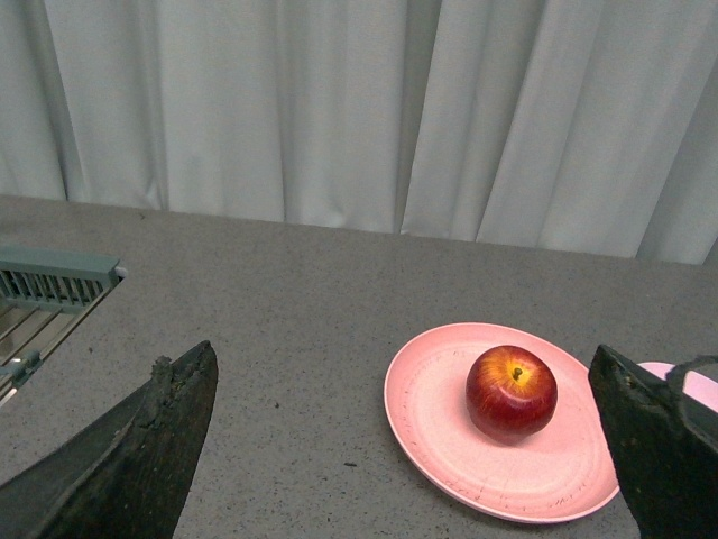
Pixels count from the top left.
Tell me whether the apple at <512, 390> is left or right of the end effector. Answer: Right
Tell me whether the plate at <550, 477> is left or right of the end effector. Answer: Right
Along the gripper's own up/down axis, how far is the plate at <550, 477> from the gripper's pointing line (centimetres)? Answer: 27.6 cm down
What is the forward (approach-axis) distance from the jaw tips to the apple at <512, 390> (centimetres)? Answer: Approximately 20.5 cm
From the gripper's perspective, how far above or below its aim is the apple at <512, 390> (centimetres)? Answer: 21.0 cm down
